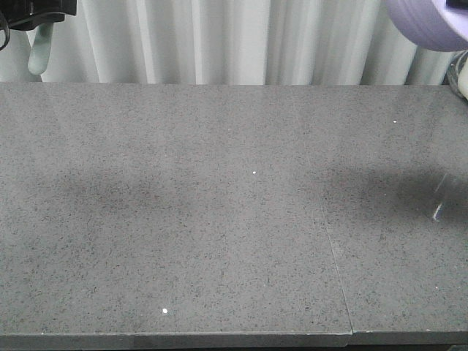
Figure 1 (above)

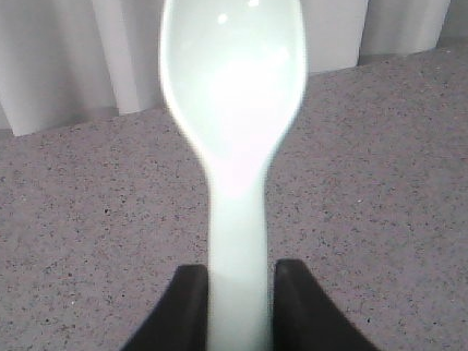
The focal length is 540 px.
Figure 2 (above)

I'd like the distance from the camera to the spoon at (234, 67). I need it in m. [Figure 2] 0.161 m
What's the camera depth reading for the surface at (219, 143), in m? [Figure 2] 0.138 m
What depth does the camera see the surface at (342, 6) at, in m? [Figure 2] 0.641 m
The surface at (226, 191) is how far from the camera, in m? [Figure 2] 0.121 m
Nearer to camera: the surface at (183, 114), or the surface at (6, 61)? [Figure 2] the surface at (183, 114)
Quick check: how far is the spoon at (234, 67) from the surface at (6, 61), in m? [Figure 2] 0.484 m
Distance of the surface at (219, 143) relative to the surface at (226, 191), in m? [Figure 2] 0.021 m
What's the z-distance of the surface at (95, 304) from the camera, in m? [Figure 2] 0.491 m
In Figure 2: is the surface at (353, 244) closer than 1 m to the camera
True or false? true
